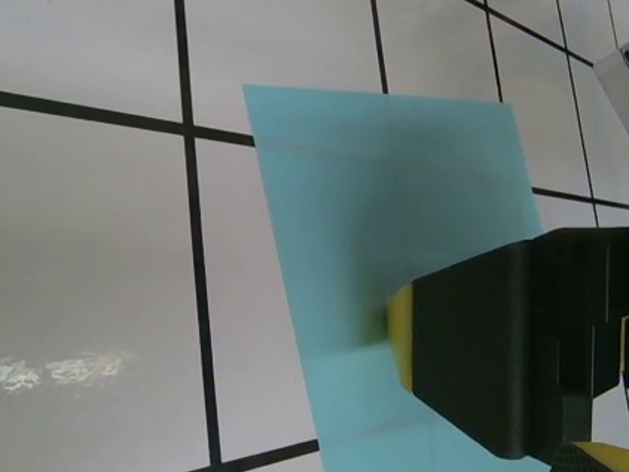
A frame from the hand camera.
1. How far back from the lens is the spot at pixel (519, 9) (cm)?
36.4
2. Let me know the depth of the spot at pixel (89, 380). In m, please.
0.141
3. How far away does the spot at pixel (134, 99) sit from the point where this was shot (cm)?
16.5
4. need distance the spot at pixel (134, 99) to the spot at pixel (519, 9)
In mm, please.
279
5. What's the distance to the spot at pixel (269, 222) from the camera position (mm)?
193
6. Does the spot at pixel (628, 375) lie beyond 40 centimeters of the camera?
no
